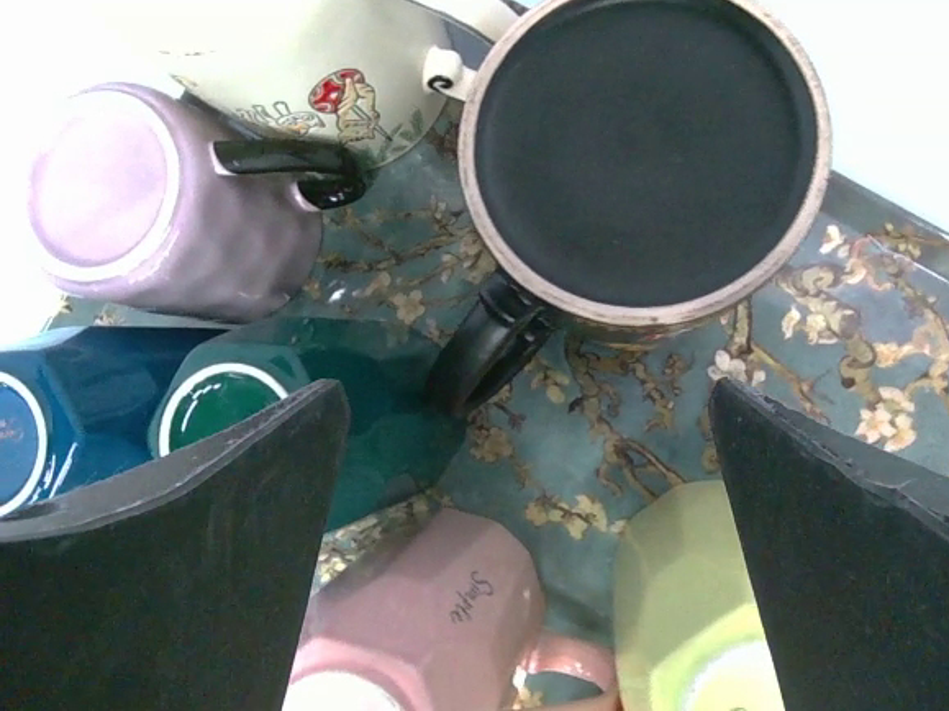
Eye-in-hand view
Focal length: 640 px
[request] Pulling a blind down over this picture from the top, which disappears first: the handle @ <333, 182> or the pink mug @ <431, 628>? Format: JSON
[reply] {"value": "the handle"}
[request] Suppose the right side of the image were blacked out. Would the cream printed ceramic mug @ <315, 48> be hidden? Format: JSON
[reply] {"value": "no"}
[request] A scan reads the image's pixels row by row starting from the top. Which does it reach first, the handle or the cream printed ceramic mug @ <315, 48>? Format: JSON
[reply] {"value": "the cream printed ceramic mug"}
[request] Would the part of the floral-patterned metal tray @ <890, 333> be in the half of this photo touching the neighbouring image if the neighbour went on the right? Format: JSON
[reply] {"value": "yes"}
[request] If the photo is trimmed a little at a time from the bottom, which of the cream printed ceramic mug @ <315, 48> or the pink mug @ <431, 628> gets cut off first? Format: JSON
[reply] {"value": "the pink mug"}
